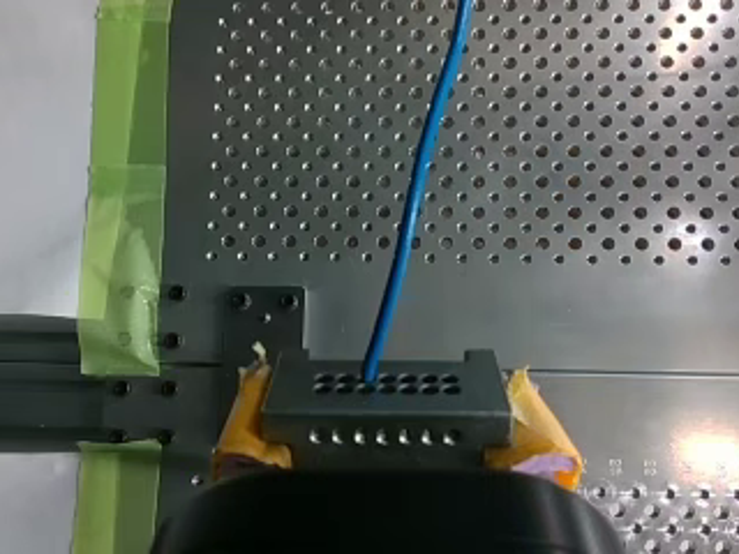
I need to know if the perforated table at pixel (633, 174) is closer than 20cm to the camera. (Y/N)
N
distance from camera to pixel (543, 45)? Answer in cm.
approximately 46.0cm
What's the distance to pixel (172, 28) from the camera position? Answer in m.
approximately 0.476m
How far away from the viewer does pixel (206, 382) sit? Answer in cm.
approximately 43.2cm
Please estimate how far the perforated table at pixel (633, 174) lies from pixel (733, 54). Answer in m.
approximately 0.104m
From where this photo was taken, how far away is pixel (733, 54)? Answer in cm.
approximately 45.1cm
